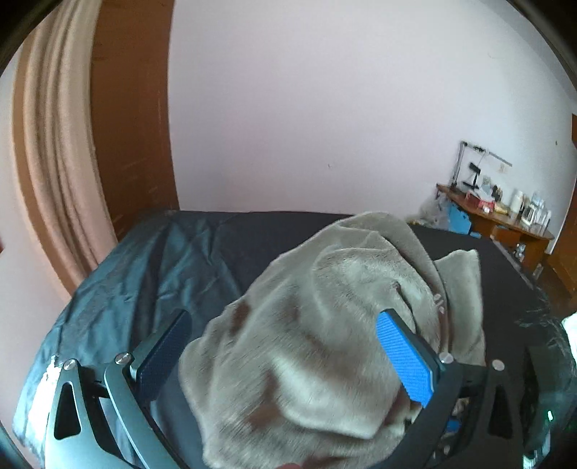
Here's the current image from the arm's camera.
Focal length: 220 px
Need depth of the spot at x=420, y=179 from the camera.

The camera is 1.58 m from the spot at x=420, y=179.

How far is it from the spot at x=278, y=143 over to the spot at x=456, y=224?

1.50 m

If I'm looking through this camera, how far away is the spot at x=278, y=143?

Approximately 1.50 m.

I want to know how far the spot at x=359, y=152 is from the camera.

Its depth is about 1.51 m.

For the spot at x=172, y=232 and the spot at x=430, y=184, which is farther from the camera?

The spot at x=430, y=184 is more distant.

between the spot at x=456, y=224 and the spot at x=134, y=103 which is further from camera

That would be the spot at x=456, y=224.

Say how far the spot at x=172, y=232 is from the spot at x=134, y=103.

About 1.09 m, straight-line.

